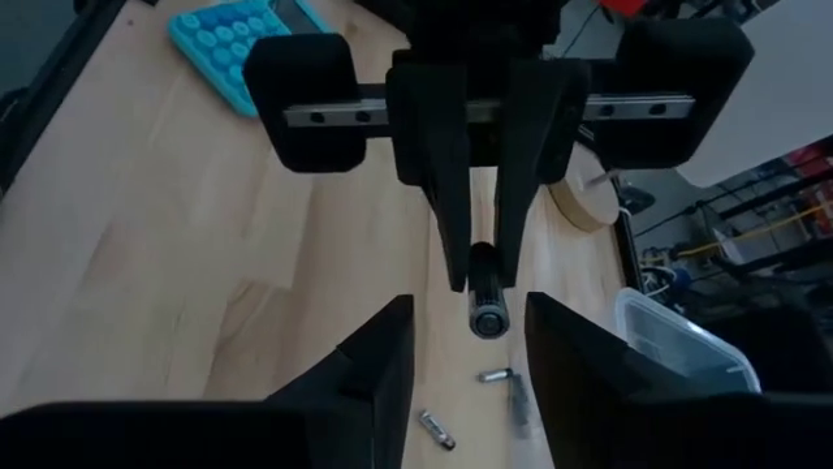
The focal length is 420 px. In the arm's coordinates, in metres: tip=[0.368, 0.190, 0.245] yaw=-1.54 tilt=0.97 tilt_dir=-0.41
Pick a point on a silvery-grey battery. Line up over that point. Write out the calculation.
Silvery-grey battery: at (430, 422)
Where the gripper would land: (462, 309)
Error right in the picture ≈ 0.157 m (as if seen from straight overhead; perspective puts the point's pixel left of the landing spot)
Error up in the picture ≈ -0.006 m
Picture right, in the arm's axes = (cos(yaw), sin(yaw)) = (cos(-1.54), sin(-1.54)) = (0.031, -1.000)
Picture up, in the arm's axes = (-sin(yaw), cos(yaw)) = (1.000, 0.031)
Move = error right × picture right + error up × picture up = 0.157 × (0.031, -1.000) + (-0.006) × (1.000, 0.031) = (-0.001, -0.157) m
Goal = tip + move = (0.368, 0.190) + (-0.001, -0.157) = (0.367, 0.033) m
Distance to move = √((-0.001)² + (-0.157)²) = 0.157 m
Lined up to begin with (within 0.02 m)? 0.157 ≥ 0.02, so no
